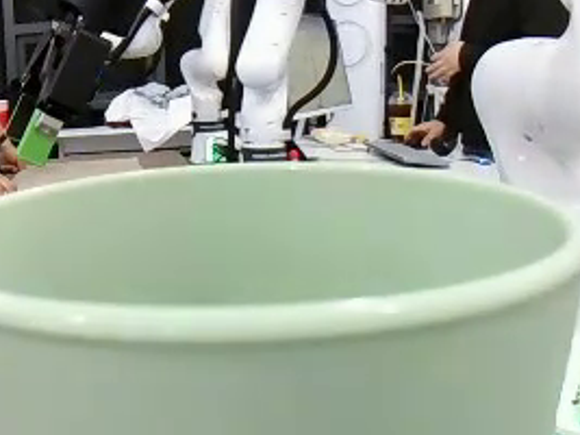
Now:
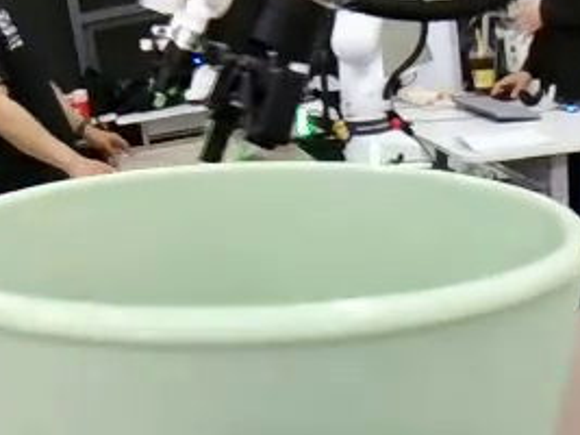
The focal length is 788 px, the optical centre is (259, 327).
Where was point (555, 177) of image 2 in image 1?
hidden
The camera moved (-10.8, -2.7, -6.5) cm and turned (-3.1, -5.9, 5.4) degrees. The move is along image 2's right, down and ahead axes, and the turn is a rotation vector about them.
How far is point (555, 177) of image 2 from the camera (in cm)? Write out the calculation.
Same point in image 1: hidden, so can't triangulate
Depth ≈ 197.5 cm
